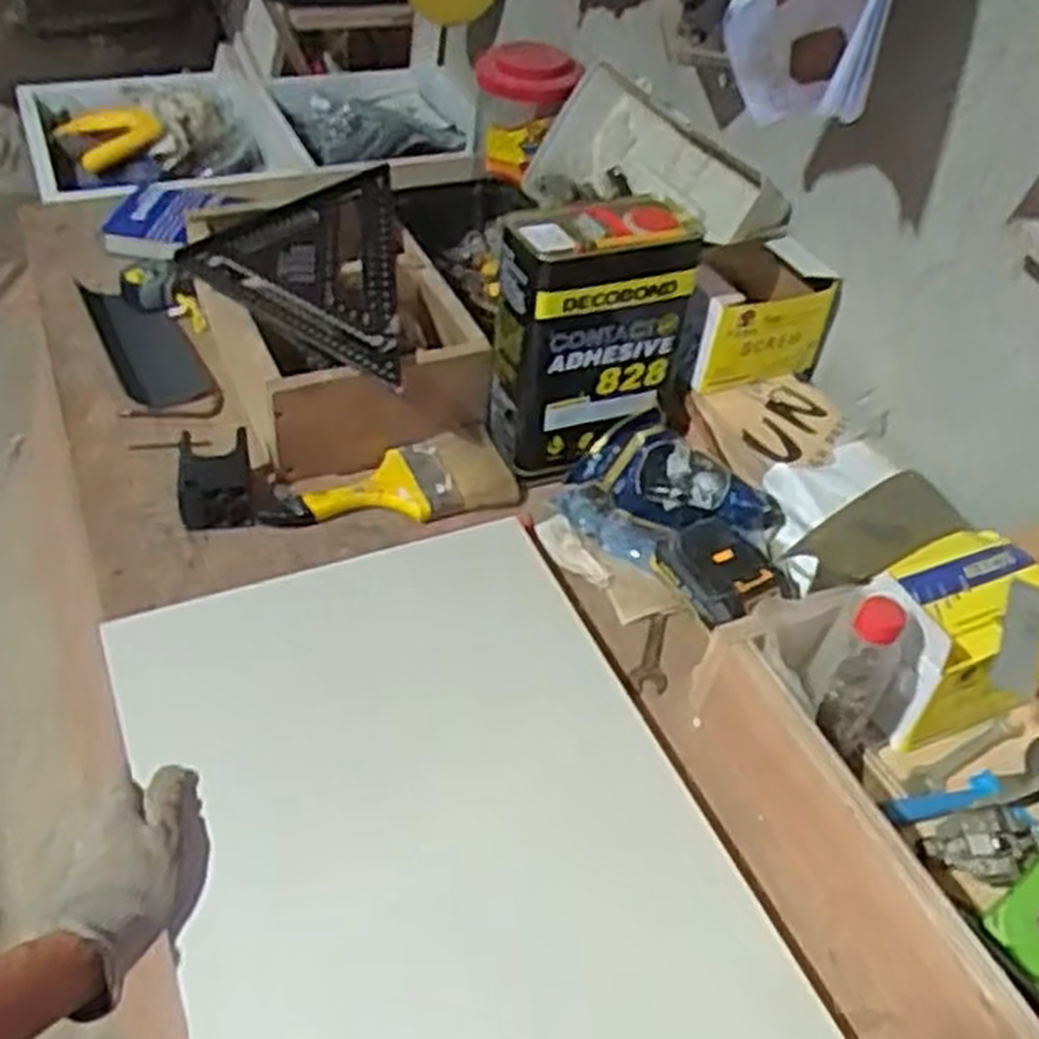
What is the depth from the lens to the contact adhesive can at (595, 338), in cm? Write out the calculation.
Edge pixels: (560, 207), (560, 473)
Actual size parallel to the image plane ≈ 25.5 cm
Size in pixels = 473 - 207 = 266 px
Focal length ≈ 1030 px
Depth = focal length · actual size / size in pixels = 1030 · 25.5 / 266 = 98.7 cm
